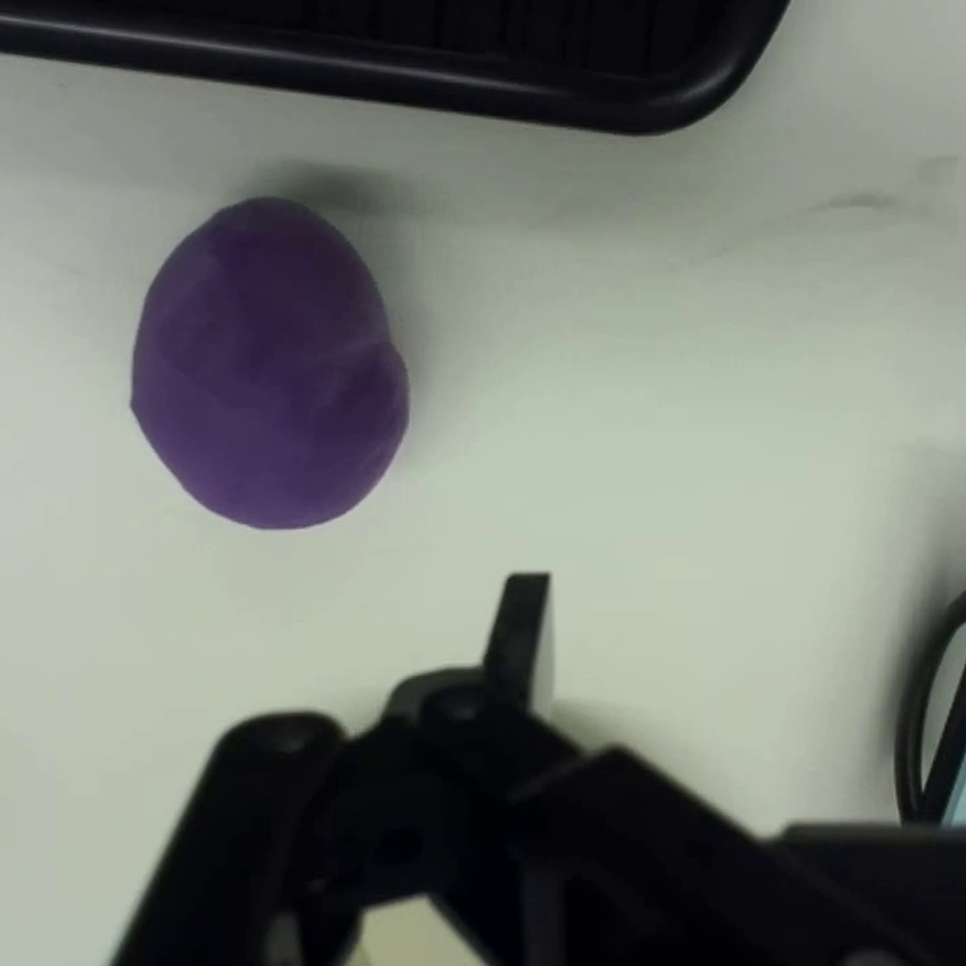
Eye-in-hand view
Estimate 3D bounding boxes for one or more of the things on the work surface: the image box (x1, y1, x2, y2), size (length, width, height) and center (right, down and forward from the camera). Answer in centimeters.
1. purple clay ball: [131, 199, 408, 530], [7.8, 6.3, 6.3], [-5.2, -3.3, 27.8] cm

